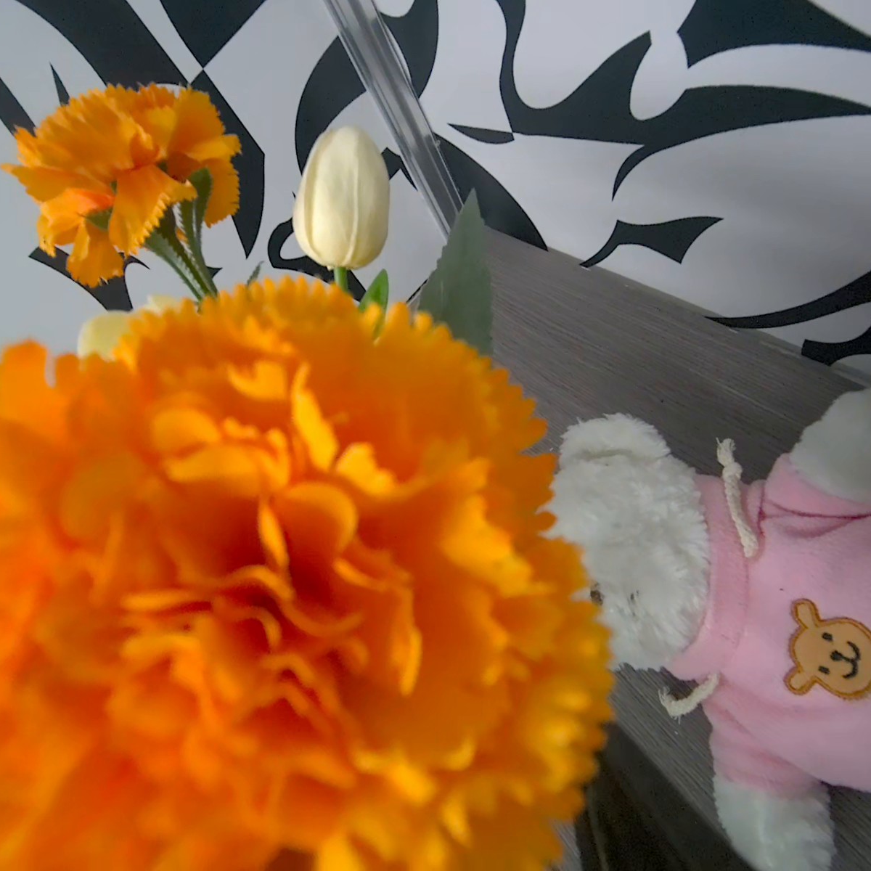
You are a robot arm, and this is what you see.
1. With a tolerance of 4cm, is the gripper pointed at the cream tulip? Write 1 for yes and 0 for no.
0
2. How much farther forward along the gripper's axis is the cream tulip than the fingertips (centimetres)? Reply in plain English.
That'd be 12.4cm.
